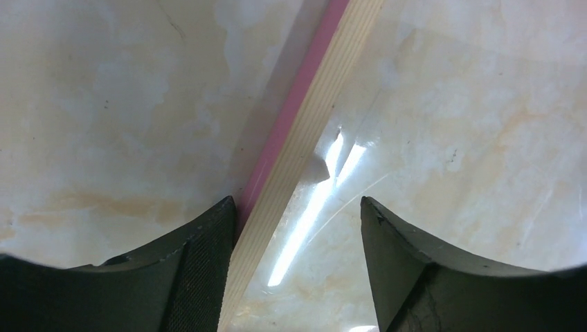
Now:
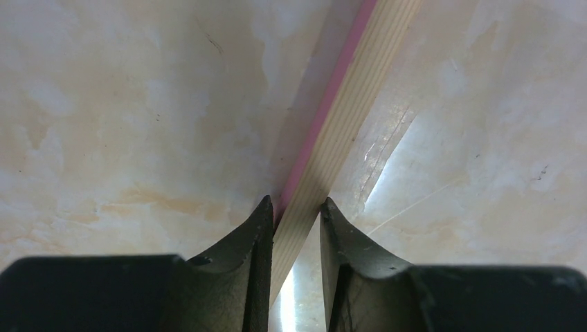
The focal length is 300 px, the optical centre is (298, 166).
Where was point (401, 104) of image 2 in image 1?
[348, 95]
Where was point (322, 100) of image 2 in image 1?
[282, 89]
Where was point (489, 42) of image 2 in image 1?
[412, 45]
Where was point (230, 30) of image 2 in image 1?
[193, 15]
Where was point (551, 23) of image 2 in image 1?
[450, 33]
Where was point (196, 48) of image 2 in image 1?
[156, 30]
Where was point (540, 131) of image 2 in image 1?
[450, 120]
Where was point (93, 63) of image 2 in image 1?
[24, 37]
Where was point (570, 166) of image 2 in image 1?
[471, 149]
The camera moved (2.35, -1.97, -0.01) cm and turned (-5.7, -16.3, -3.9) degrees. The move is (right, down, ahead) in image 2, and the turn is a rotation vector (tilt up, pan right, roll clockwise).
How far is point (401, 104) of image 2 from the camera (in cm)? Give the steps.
In image 1: (348, 95)
Lens distortion: small
Without the rotation = (348, 95) rotated by (5.7, 16.3, 3.9) degrees = (453, 61)
Parallax in x = 453 − 401 = 52 px
Pixels from centre = 453 − 298 = 155 px
Depth = (focal length × move right − pixels from centre × move ahead) ÷ parallax = (300 × 2.35 − 155 × (-0.01)) ÷ 52 = (705 − (-1.55)) ÷ 52 = 706.55 ÷ 52 = 13.6 cm
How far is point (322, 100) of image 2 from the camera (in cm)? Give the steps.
In image 1: (282, 89)
Lens distortion: small
Without the rotation = (282, 89) rotated by (5.7, 16.3, 3.9) degrees = (376, 55)
Parallax in x = 376 − 322 = 54 px
Pixels from centre = 376 − 298 = 78 px
Depth = (focal length × move right − pixels from centre × move ahead) ÷ parallax = (300 × 2.35 − 78 × (-0.01)) ÷ 54 = (705 − (-0.78)) ÷ 54 = 705.78 ÷ 54 = 13.1 cm
